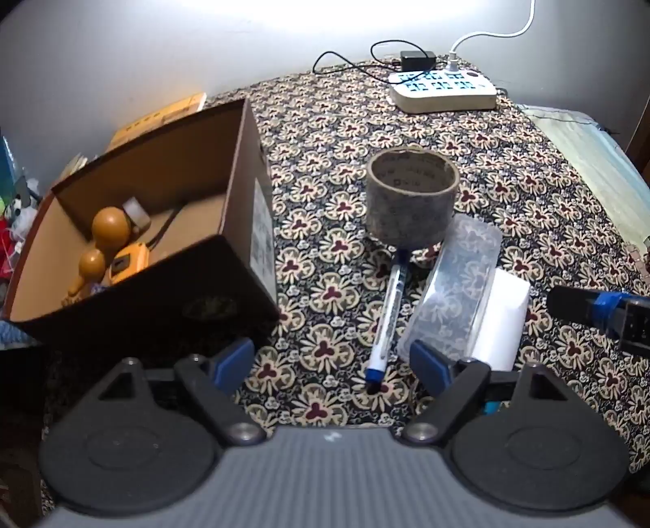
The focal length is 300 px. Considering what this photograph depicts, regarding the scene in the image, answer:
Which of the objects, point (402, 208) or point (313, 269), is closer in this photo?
point (402, 208)

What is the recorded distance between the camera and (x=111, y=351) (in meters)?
0.235

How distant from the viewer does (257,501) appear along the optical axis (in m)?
0.040

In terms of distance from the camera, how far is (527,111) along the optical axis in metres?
0.591

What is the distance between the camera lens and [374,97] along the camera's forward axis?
44.0 centimetres

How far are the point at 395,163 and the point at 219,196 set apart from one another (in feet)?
0.714

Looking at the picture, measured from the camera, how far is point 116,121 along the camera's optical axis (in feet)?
1.708

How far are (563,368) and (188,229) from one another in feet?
1.374

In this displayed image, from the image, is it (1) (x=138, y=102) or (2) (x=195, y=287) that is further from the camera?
(1) (x=138, y=102)

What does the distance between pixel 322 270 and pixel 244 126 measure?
0.151 metres

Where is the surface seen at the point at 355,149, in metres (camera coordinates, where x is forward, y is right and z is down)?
(0.367, 0.026, -0.155)

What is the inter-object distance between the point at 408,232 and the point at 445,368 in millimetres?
162

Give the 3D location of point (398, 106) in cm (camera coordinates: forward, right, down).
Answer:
(41.3, 9.8, -25.4)

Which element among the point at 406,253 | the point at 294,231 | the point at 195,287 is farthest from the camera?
the point at 294,231

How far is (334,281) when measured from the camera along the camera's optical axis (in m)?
0.272

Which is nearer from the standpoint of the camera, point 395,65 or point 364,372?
point 364,372

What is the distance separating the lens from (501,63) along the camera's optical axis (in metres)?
0.544

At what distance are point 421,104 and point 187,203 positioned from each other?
357mm

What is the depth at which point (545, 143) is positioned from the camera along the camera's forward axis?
34.1 cm

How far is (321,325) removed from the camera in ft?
0.822

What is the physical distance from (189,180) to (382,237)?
253mm

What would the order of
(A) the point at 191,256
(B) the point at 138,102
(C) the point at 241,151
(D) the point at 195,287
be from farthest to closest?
1. (B) the point at 138,102
2. (C) the point at 241,151
3. (D) the point at 195,287
4. (A) the point at 191,256

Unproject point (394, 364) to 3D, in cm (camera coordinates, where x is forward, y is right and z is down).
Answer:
(22.6, 4.7, 7.4)
